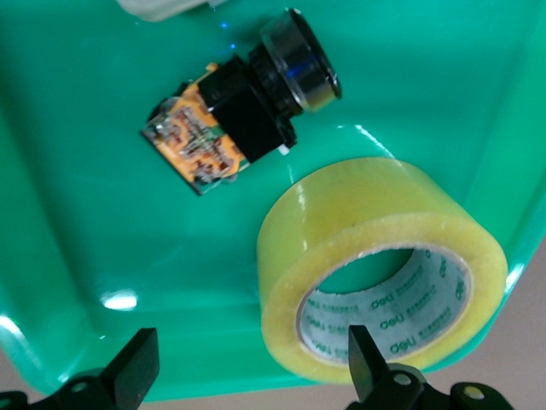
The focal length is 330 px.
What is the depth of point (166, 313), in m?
0.197
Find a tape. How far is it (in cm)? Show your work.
Position in the image: (363, 208)
Opposite edges: (260, 289), (496, 241)
Span in pixels = sqrt((496 - 260)**2 + (289 - 241)**2) = 241 px
Physical span ~ 9.8 cm
Depth = focal length * physical span / span in pixels = 330 * 9.8 / 241 = 13.4 cm
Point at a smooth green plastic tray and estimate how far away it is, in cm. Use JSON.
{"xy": [105, 230], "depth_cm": 16.1}
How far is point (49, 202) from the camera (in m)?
0.149
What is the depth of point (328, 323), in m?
0.187
